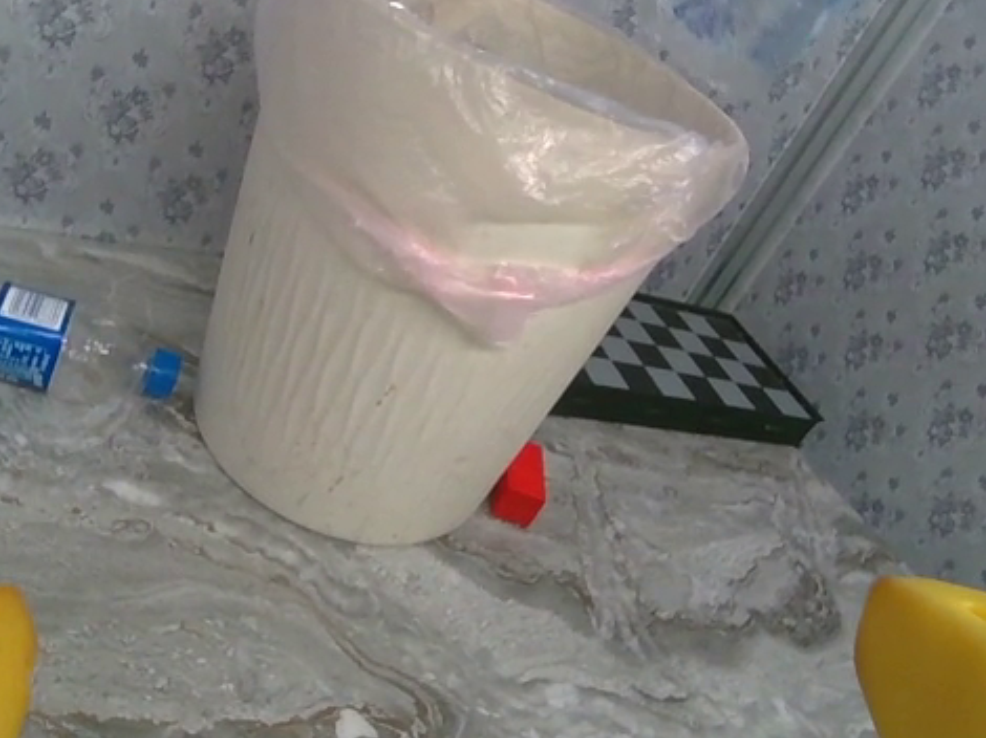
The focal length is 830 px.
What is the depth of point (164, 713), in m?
0.376
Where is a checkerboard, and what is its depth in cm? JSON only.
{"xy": [678, 365], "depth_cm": 80.1}
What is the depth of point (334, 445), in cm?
45.8
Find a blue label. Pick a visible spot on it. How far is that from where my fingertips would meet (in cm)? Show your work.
Where the fingertips would meet: at (441, 629), depth ≈ 9.3 cm
Blue label: at (30, 319), depth ≈ 47.2 cm
Forward = object depth - fingertip depth = 47.2 - 9.3 = 37.9 cm
Right of the fingertips ≈ -23.1 cm
Down from the fingertips ≈ -3.5 cm
Distance = √(forward² + right² + down²) = √(37.9² + (-23.1)² + (-3.5)²) = 44.5 cm
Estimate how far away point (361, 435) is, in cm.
45.1
